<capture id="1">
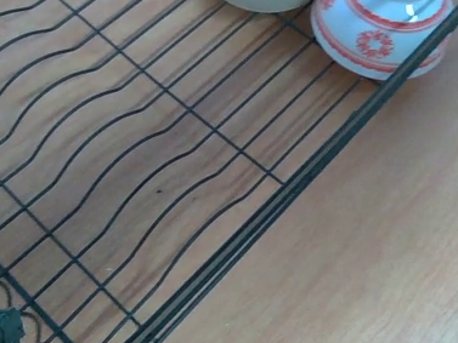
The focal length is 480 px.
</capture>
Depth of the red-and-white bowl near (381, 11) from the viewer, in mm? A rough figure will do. 339 millimeters
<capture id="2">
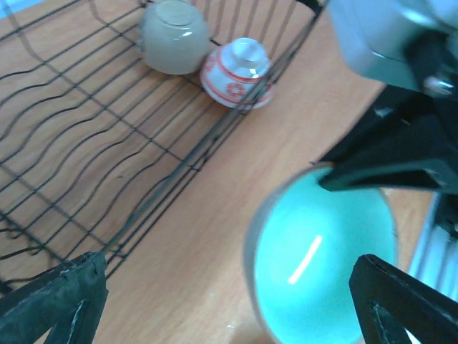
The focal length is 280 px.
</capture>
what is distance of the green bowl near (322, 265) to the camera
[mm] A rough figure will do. 206 millimeters
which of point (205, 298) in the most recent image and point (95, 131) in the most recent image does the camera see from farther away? Point (95, 131) in the most recent image
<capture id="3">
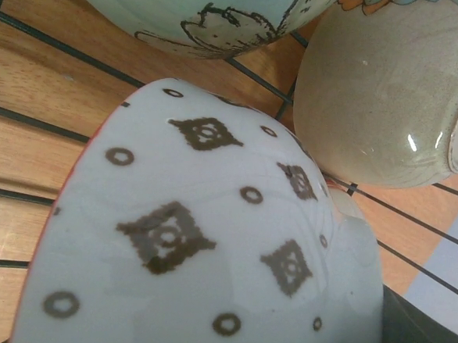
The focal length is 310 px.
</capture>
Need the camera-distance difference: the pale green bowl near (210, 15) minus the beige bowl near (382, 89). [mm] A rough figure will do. -39 millimeters
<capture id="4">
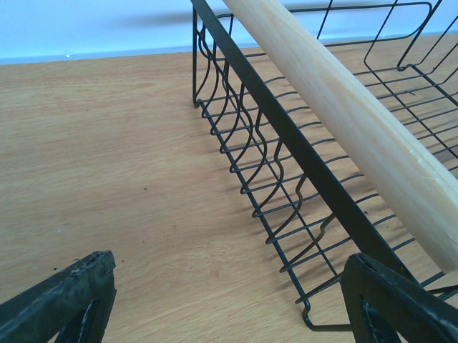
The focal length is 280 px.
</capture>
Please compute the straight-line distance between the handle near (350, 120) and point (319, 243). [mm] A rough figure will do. 200 millimeters
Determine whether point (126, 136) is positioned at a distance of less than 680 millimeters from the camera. Yes
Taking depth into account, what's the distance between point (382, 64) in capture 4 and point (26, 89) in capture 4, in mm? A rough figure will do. 554 millimeters
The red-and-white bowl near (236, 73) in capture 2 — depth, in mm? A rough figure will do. 382 millimeters
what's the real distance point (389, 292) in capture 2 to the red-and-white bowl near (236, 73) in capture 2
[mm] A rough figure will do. 350 millimeters
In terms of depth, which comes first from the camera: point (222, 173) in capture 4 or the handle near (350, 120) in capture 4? The handle near (350, 120) in capture 4
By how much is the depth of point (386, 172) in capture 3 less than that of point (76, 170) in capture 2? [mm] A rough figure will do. 209 millimeters
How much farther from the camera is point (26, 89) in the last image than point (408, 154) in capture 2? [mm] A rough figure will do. 208 millimeters
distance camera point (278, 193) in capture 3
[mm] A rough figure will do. 69 millimeters
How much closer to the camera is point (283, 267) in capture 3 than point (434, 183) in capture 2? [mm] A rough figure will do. 90 millimeters
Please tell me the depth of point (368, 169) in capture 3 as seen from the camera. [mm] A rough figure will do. 143 millimeters
